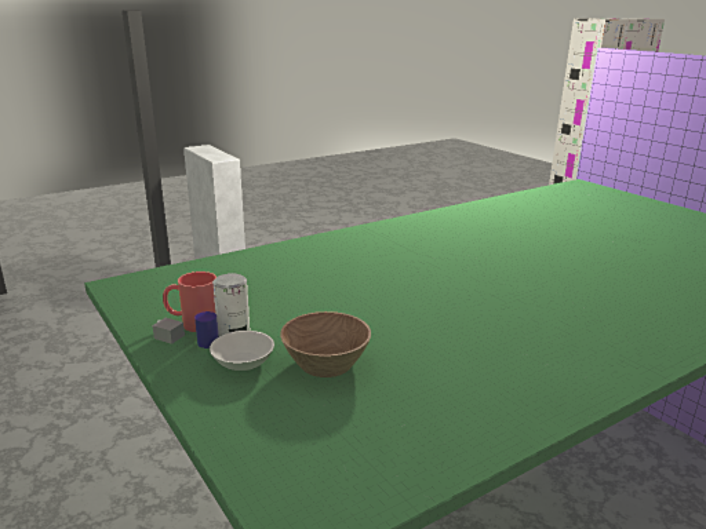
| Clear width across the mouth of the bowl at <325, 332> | 15.9 cm |
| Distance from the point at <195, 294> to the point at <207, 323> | 7.9 cm |
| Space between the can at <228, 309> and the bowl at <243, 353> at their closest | 2.7 cm |
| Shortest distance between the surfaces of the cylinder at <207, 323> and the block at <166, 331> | 4.0 cm |
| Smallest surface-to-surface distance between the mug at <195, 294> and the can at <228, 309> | 1.4 cm |
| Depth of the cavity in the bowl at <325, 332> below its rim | 5.9 cm |
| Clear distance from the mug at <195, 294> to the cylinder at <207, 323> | 2.7 cm |
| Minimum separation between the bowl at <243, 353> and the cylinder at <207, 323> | 2.9 cm |
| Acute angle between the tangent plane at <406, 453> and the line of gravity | 90 deg |
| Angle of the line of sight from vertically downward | 67 deg |
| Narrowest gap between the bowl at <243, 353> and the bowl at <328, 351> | 2.3 cm |
